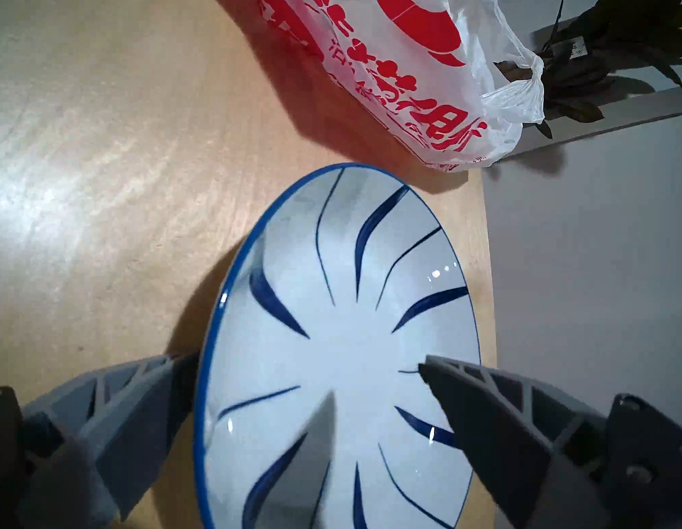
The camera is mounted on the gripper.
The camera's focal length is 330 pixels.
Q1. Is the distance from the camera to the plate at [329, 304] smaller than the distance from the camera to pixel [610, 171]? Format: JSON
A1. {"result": true}

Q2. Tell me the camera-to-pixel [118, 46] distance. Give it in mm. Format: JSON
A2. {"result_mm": 105}

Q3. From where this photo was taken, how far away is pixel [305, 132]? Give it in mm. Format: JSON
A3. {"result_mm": 184}

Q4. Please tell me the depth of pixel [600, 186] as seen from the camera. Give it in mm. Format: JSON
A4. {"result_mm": 1273}

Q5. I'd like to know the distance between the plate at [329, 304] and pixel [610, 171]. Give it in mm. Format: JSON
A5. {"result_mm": 1612}

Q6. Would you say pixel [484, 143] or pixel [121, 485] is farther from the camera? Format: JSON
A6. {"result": "pixel [484, 143]"}

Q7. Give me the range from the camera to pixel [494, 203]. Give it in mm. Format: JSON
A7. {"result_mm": 1560}

